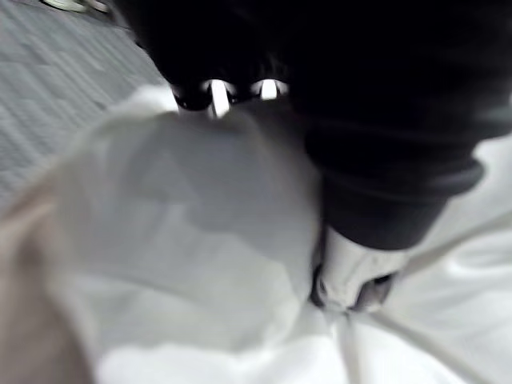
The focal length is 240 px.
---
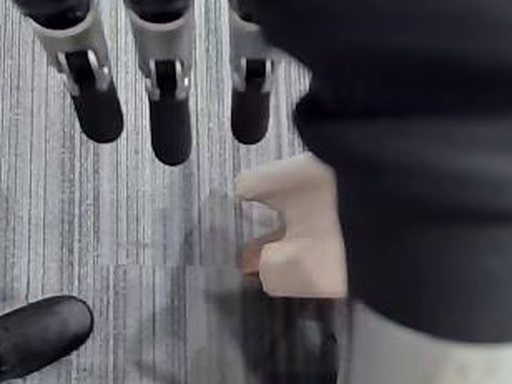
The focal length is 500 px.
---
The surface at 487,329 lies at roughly 63 mm from the camera.
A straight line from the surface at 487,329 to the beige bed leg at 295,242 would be 360 mm long.
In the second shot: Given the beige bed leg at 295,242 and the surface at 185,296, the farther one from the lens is the surface at 185,296.
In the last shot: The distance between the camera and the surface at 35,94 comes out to 622 mm.
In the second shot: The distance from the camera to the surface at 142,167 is 665 mm.
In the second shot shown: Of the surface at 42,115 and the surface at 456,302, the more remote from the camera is the surface at 42,115.
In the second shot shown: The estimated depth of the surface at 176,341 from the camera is 636 mm.
